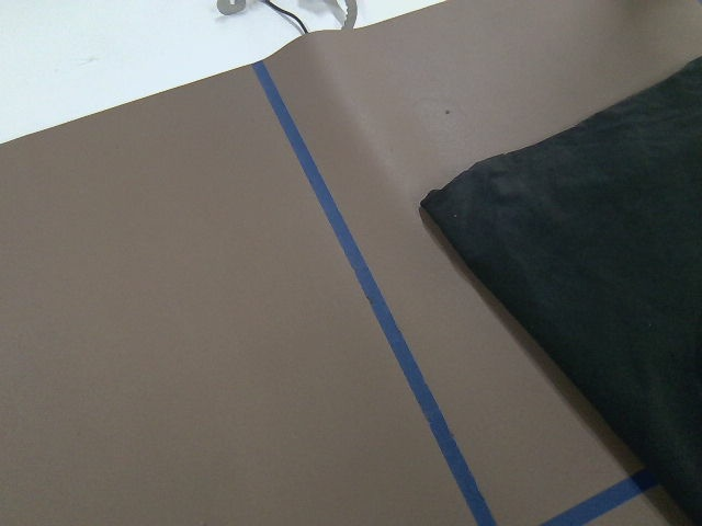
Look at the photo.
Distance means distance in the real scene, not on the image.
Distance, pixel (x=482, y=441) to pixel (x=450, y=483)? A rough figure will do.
About 3 centimeters

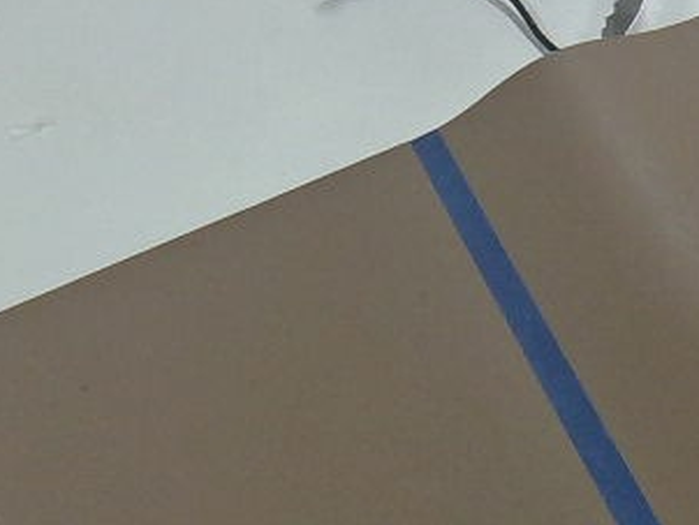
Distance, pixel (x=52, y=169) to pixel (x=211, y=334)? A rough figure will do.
About 24 centimeters

